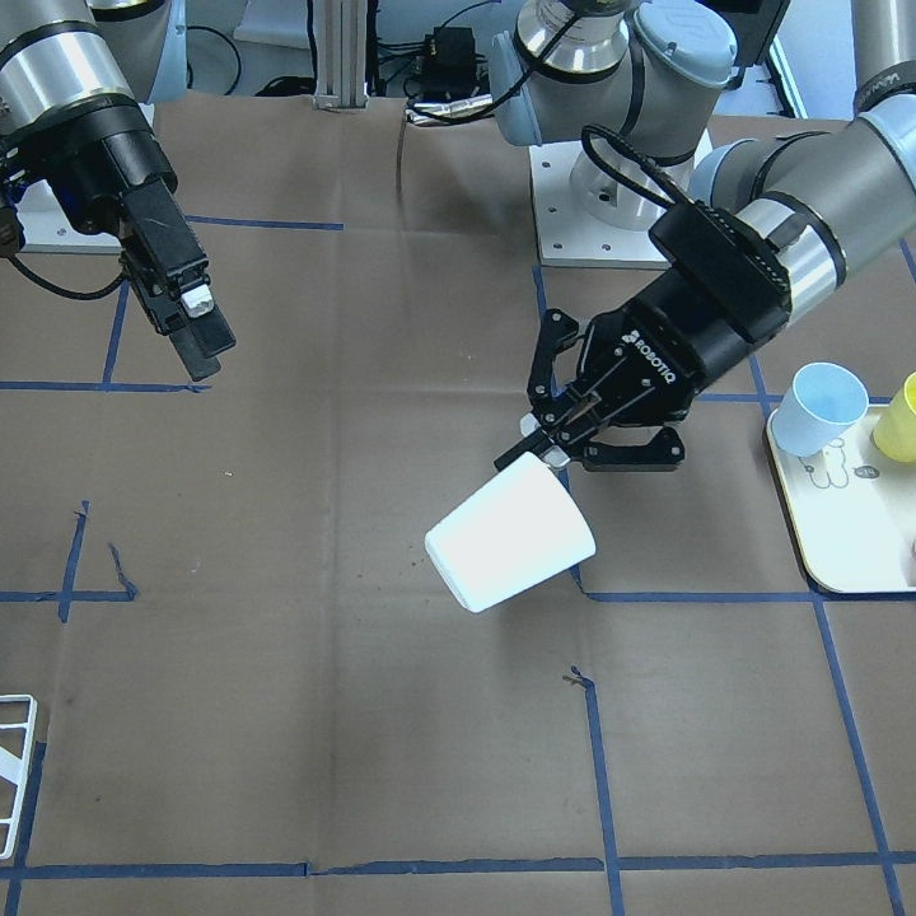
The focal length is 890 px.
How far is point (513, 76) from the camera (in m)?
0.911
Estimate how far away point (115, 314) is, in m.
1.010
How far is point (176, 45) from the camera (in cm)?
92.7
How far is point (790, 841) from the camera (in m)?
0.762
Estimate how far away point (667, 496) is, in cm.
92.9
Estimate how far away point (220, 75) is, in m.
2.272
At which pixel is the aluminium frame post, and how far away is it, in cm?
(342, 27), 109.4 cm
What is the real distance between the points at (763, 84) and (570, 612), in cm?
197.0
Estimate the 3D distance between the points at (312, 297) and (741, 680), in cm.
61.5
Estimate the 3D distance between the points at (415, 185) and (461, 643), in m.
0.601
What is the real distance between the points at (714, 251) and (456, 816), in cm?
52.1
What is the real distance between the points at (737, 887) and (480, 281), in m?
0.678
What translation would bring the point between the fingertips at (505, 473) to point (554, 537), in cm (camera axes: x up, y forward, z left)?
-3.7, -2.9, -2.5
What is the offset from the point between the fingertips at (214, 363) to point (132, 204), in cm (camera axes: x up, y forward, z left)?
8.3, -7.5, 3.1
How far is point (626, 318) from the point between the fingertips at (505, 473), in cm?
12.1
